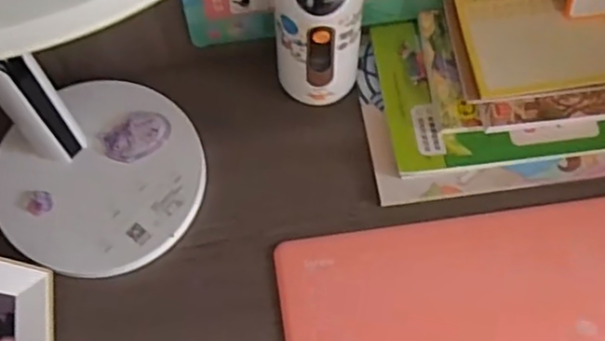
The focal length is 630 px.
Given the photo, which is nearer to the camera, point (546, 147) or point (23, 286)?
point (23, 286)

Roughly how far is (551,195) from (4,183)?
0.55 m

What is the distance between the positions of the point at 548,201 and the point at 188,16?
41.0 centimetres

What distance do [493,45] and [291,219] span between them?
0.930 feet

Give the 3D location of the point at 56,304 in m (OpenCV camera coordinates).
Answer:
(-0.234, 0.128, 0.591)

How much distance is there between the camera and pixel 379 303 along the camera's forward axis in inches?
24.01

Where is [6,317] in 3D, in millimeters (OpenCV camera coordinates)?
(-268, 134, 561)

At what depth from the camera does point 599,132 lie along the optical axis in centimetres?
66.5

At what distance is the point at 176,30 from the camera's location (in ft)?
2.22

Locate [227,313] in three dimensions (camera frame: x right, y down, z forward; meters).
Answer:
(-0.072, 0.139, 0.599)

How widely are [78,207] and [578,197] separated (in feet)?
1.66

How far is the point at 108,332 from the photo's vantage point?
583 mm

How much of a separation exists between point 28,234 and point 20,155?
0.292 ft

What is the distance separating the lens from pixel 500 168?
2.135 feet

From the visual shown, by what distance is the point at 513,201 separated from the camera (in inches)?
25.58

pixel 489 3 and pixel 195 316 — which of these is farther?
pixel 489 3

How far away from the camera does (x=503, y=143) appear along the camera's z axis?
65.9cm

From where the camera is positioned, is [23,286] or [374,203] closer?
[23,286]

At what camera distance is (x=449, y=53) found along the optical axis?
2.253 feet

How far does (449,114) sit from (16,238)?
445 millimetres

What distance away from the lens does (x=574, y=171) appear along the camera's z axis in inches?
25.94
